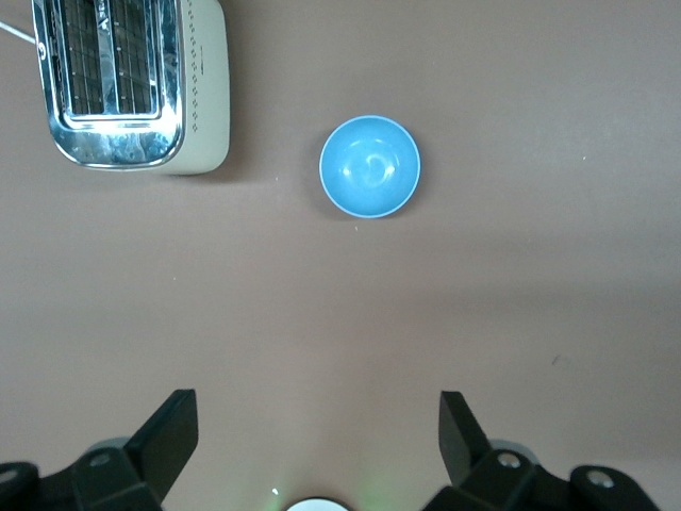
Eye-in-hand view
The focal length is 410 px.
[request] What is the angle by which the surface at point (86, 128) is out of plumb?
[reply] ~87°
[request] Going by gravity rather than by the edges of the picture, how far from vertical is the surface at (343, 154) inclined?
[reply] ~68°
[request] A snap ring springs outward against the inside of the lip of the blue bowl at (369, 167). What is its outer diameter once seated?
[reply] ~12.7 cm
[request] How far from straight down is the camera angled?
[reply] ~10°
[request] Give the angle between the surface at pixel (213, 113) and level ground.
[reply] ~89°
